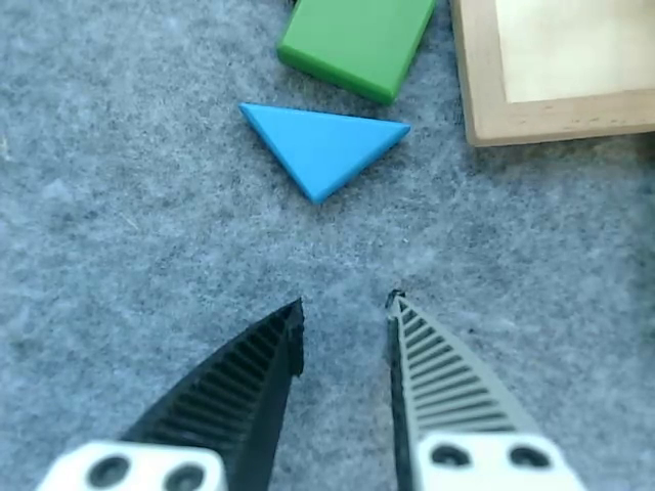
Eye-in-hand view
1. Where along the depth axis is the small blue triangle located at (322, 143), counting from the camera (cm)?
12.2 centimeters
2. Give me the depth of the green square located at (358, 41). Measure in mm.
122 millimeters
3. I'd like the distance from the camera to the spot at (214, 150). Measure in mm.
129 millimeters
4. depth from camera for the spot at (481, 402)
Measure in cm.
8.4 centimeters
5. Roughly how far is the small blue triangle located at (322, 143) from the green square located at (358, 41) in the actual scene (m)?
0.028 meters
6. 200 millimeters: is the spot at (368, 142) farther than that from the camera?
nope
